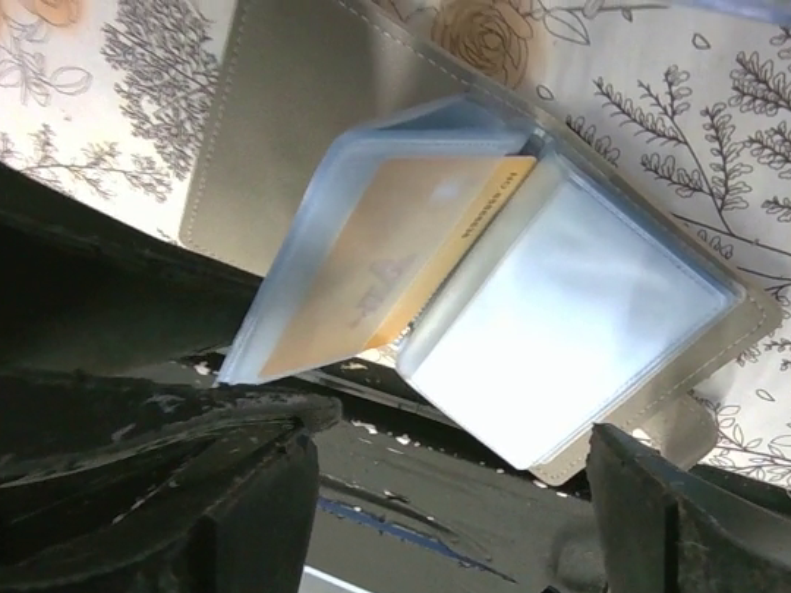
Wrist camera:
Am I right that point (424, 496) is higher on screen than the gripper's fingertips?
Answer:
no
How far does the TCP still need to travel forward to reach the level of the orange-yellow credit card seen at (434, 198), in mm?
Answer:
44
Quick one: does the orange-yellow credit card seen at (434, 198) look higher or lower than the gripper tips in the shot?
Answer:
higher
